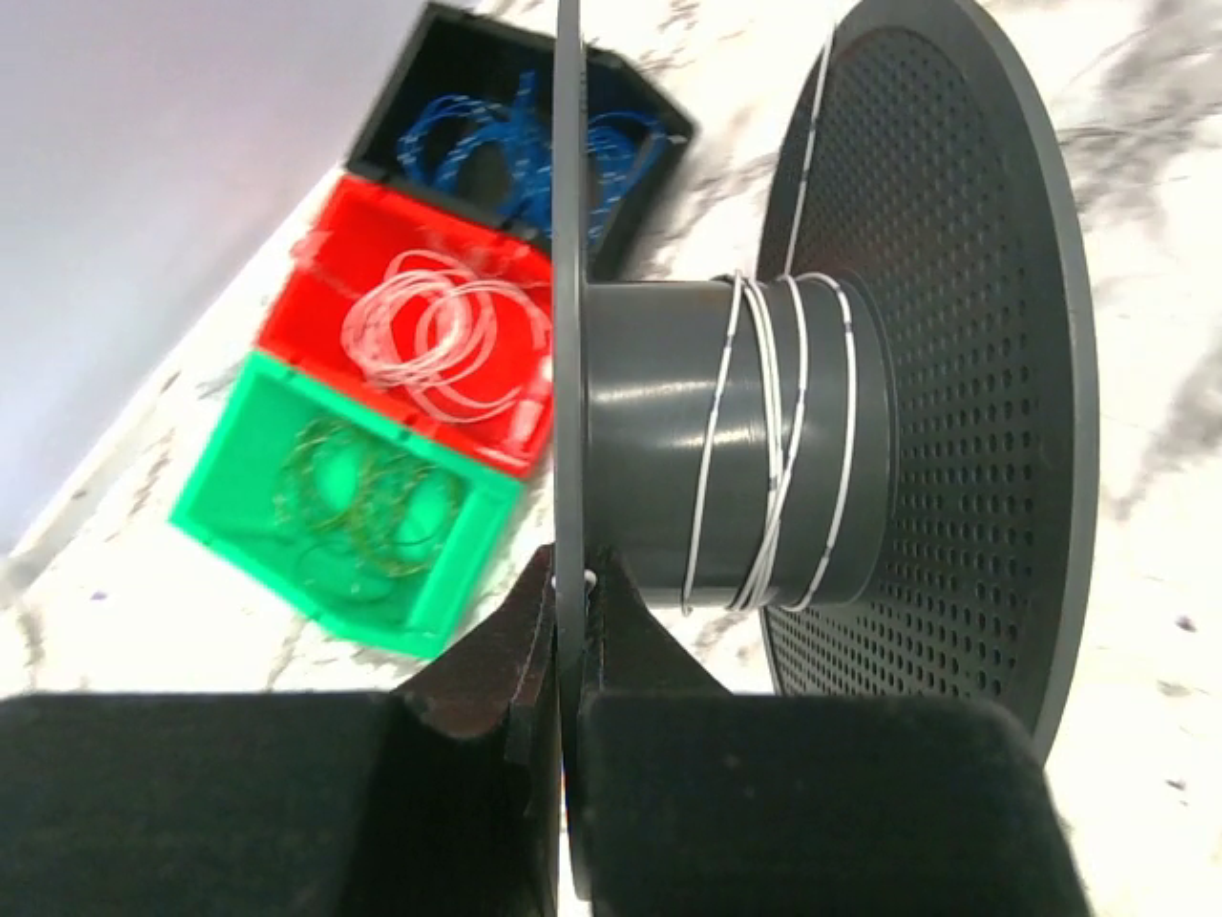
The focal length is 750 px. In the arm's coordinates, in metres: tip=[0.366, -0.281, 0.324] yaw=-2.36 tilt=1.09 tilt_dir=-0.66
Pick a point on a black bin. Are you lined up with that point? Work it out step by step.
Black bin: pixel (461, 52)
Where the gripper would land if it went straight down: (732, 599)
Error right in the picture ≈ -0.154 m
Error up in the picture ≈ 0.344 m
Picture right, in the arm's axes = (cos(yaw), sin(yaw)) = (cos(-2.36), sin(-2.36)) = (-0.710, -0.704)
Picture up, in the arm's axes = (-sin(yaw), cos(yaw)) = (0.704, -0.710)
Move = error right * picture right + error up * picture up = -0.154 * (-0.710, -0.704) + 0.344 * (0.704, -0.710) = (0.352, -0.136) m
Target = tip + move = (0.366, -0.281) + (0.352, -0.136) = (0.718, -0.417) m
Length of the move = sqrt(0.352^2 + (-0.136)^2) = 0.377 m
Lined up (within 0.02 m)? 0.377 >= 0.02, so no
